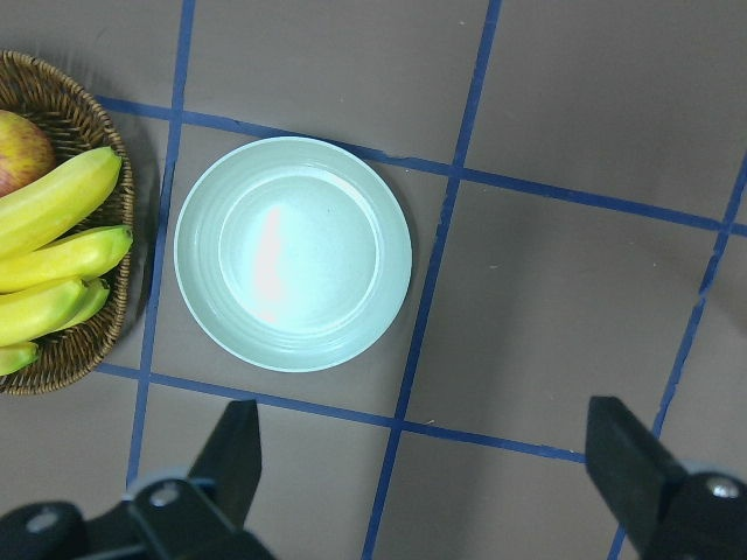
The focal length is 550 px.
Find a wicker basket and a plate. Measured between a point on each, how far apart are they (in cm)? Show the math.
Wicker basket: at (37, 92), depth: about 43.4 cm
Plate: at (294, 251), depth: about 46.8 cm
Difference across the image: about 23.6 cm
Depth difference = 46.8 - 43.4 = 3.4 cm
Distance = sqrt(difference across the image^2 + depth difference^2) = sqrt(23.6^2 + 3.4^2) = 23.8 cm
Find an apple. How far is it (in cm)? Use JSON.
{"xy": [27, 154], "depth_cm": 40.1}
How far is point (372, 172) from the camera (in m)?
0.437
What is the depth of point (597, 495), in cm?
52.2
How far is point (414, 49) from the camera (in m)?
0.442
